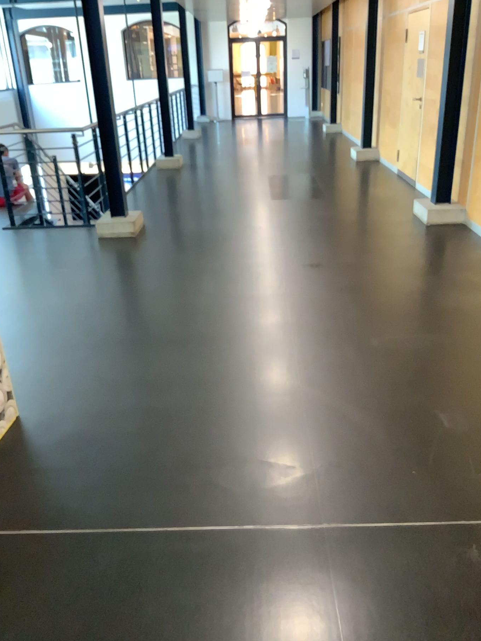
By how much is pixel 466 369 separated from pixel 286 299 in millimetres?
1401

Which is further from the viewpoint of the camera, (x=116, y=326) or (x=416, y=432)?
(x=116, y=326)

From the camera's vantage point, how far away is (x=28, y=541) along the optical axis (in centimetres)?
203

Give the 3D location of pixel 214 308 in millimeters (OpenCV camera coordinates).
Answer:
(-179, -87, 3952)

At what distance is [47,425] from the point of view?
2.72 m

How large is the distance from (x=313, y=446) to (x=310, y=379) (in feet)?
1.91

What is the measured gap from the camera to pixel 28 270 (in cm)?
485

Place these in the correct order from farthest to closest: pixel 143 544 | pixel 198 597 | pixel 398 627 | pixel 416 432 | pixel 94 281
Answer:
1. pixel 94 281
2. pixel 416 432
3. pixel 143 544
4. pixel 198 597
5. pixel 398 627

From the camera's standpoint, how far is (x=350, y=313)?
12.4 ft

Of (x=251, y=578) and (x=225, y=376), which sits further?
(x=225, y=376)

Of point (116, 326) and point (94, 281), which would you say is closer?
point (116, 326)

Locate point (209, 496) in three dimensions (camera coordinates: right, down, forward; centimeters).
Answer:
(-12, 68, 221)

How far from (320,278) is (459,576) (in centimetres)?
281

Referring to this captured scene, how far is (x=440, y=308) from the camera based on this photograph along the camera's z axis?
3785mm

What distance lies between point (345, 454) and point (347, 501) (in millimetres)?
296

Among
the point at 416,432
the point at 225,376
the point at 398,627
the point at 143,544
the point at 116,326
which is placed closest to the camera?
the point at 398,627

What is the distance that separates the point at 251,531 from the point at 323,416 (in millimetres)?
796

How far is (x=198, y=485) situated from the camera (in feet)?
7.43

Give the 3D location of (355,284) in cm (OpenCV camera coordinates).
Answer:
(86, -27, 427)

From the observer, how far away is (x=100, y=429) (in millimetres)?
2657

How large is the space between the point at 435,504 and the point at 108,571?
119 cm

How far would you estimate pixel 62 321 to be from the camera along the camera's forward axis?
385 centimetres

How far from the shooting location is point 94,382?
308 cm
